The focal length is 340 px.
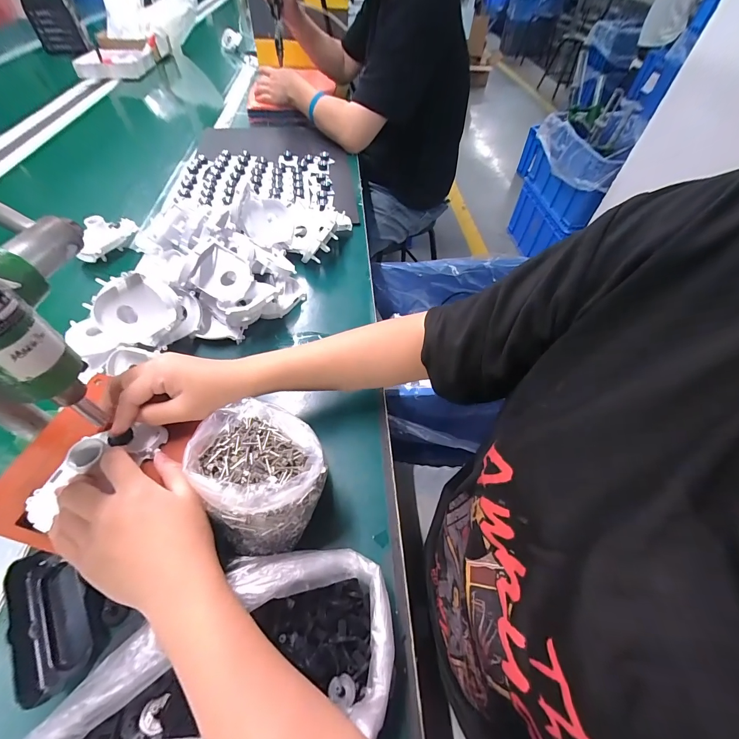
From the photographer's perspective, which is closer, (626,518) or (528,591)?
(626,518)

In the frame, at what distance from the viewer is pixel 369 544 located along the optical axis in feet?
1.06

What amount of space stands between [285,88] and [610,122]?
3.905ft

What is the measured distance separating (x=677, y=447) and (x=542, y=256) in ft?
0.54

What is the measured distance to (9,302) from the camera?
7.17 inches

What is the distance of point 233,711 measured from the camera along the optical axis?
19.1cm

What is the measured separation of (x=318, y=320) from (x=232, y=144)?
2.589 feet

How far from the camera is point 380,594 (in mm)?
265

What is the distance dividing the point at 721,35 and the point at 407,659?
54.64 inches

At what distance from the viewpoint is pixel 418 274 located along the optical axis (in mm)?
844

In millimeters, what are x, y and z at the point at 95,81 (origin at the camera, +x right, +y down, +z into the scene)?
(-869, -912, 1064)

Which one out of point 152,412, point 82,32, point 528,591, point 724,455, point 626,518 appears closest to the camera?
point 724,455

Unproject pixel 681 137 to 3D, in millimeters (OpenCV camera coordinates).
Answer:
(898, -668, 993)

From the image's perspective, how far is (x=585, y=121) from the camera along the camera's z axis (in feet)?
4.34

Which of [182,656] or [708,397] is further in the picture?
[182,656]

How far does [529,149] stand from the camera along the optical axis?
1.77m

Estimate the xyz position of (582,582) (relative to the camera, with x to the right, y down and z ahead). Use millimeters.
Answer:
(114, 114, 182)

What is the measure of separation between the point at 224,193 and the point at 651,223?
2.282 feet

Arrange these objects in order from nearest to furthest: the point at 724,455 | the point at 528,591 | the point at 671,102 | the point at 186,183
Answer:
the point at 724,455 < the point at 528,591 < the point at 186,183 < the point at 671,102

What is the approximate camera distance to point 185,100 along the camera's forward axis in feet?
4.56

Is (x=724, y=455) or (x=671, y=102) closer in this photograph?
(x=724, y=455)

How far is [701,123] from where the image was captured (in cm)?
96.3

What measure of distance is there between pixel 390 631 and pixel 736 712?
184mm
